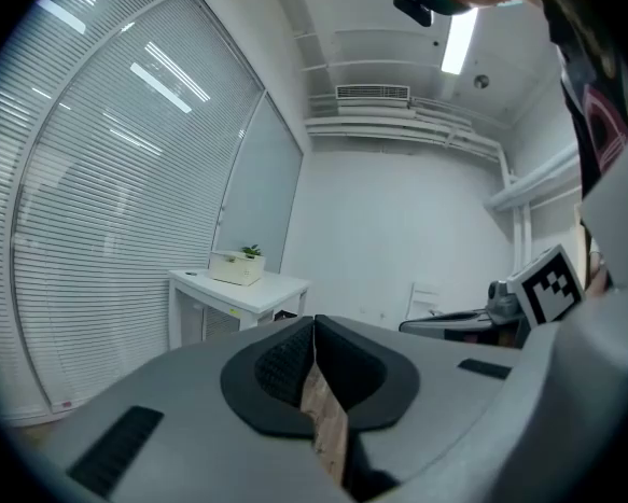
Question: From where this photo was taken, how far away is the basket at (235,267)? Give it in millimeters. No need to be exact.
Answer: 779 millimetres

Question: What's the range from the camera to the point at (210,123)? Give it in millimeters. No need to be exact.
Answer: 745 millimetres

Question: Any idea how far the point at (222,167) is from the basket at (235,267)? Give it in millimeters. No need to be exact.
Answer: 723 millimetres

